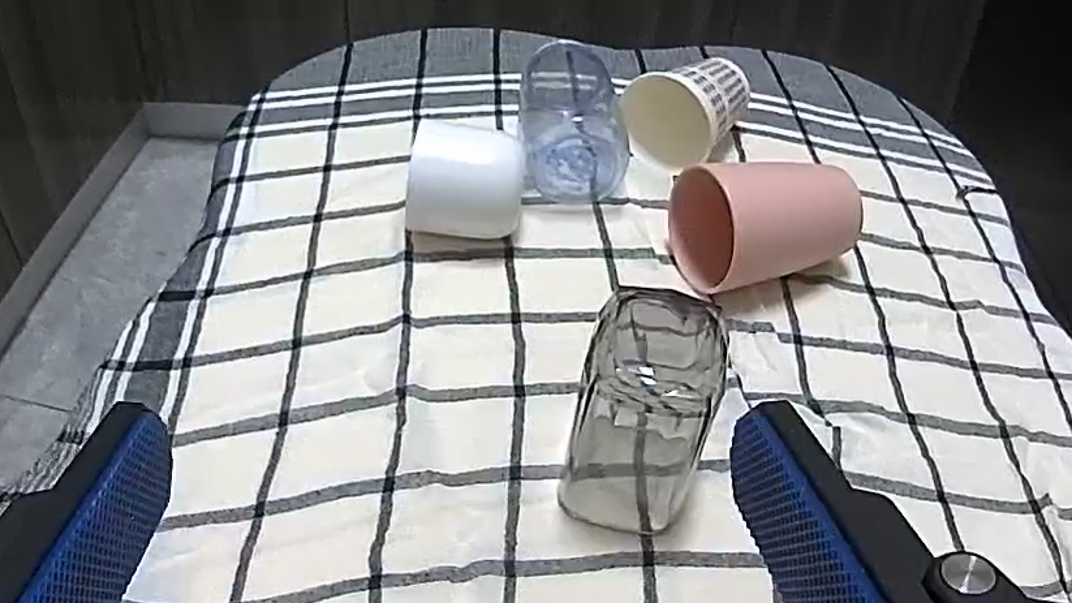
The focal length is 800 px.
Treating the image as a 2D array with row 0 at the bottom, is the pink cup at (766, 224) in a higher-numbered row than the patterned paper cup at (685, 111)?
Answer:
No
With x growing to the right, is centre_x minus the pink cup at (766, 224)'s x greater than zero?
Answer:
No
